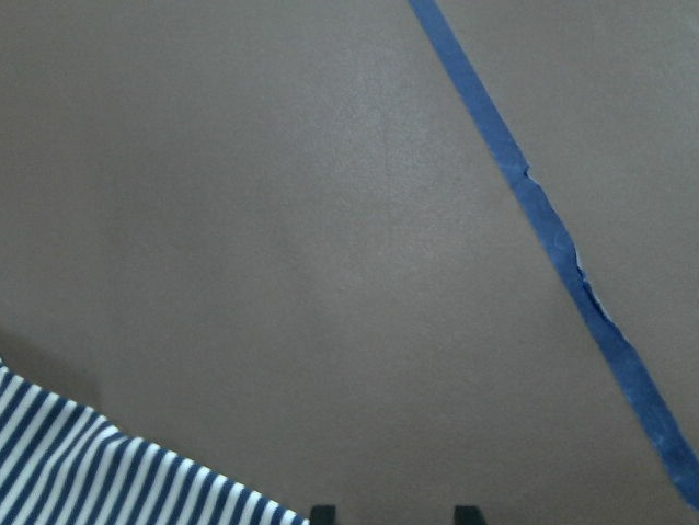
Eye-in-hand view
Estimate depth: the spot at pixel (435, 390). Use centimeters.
That's 16.7 centimeters.

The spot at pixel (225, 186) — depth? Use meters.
It's 0.201 meters away.

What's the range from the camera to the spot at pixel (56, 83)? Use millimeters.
Roughly 228 millimeters from the viewpoint.

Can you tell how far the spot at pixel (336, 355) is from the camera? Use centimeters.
Depth: 17.4 centimeters.

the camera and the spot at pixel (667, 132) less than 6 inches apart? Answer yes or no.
No.

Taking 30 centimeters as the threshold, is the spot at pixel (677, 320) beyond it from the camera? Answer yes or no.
No.

